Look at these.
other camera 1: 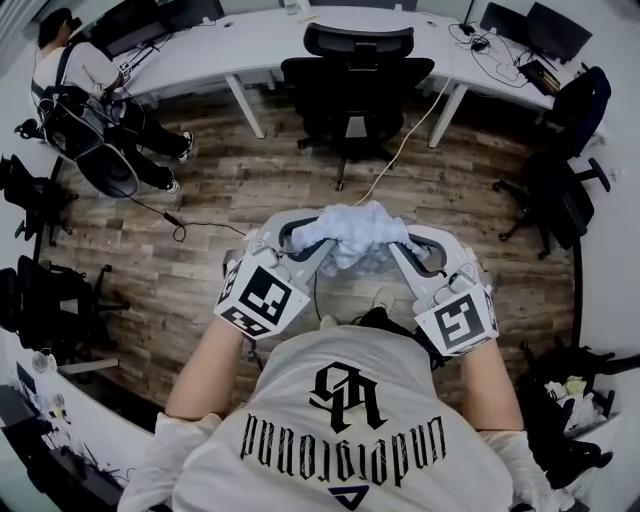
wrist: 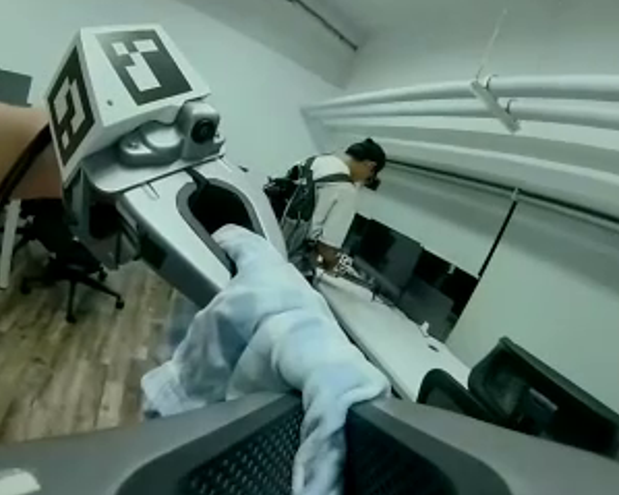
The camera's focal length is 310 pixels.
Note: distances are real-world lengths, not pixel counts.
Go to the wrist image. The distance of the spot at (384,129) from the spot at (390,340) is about 1.8 metres.
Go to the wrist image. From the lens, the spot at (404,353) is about 1.3 metres away.
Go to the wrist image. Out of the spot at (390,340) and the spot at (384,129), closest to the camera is the spot at (390,340).
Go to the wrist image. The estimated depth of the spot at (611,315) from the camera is 1.0 metres.
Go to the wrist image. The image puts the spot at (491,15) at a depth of 1.7 metres.
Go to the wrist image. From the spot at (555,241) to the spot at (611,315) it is 0.5 metres.
